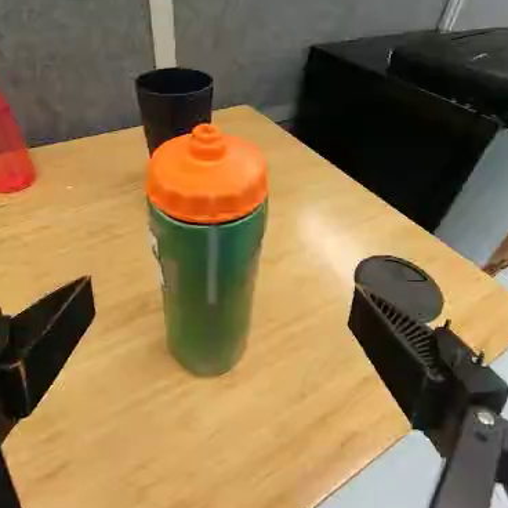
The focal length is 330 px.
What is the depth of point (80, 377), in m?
0.289
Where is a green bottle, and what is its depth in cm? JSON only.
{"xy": [211, 286], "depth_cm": 20.3}
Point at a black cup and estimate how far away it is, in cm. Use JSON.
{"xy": [171, 102], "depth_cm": 34.4}
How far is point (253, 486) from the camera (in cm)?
23.5
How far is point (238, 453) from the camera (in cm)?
24.9
